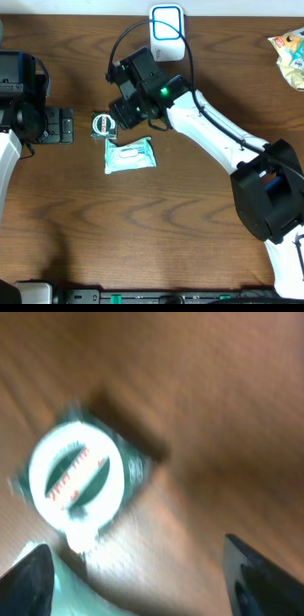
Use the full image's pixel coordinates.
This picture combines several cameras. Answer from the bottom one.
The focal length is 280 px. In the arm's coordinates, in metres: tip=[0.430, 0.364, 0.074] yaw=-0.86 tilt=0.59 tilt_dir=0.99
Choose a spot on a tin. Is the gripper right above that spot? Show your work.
Tin: pixel (78, 477)
Where the gripper would land: (152, 536)
Gap right in the image ≈ -0.039 m
Gap up in the image ≈ 0.035 m
Image right, in the arm's axes = (cos(yaw), sin(yaw)) = (cos(-0.86), sin(-0.86)) = (0.652, -0.758)
Image up, in the arm's axes = (-sin(yaw), cos(yaw)) = (0.758, 0.652)
Move = gap right * image right + gap up * image up = -0.039 * (0.652, -0.758) + 0.035 * (0.758, 0.652) = (0.001, 0.052) m
Goal = tip + move = (0.430, 0.364) + (0.001, 0.052) = (0.431, 0.416) m
Distance to move = sqrt(0.001^2 + 0.052^2) = 0.052 m
Lined up (within 0.02 m)? 0.052 >= 0.02, so no
